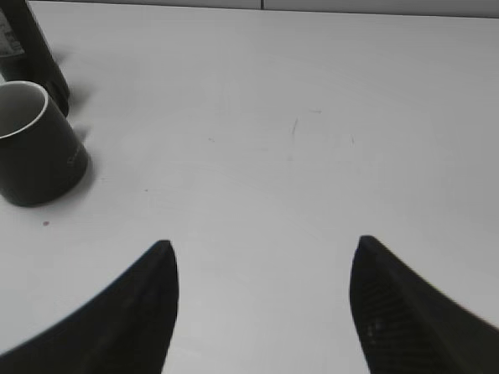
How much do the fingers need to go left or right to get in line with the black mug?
19.7cm left.

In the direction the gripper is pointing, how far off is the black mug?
25.9cm.

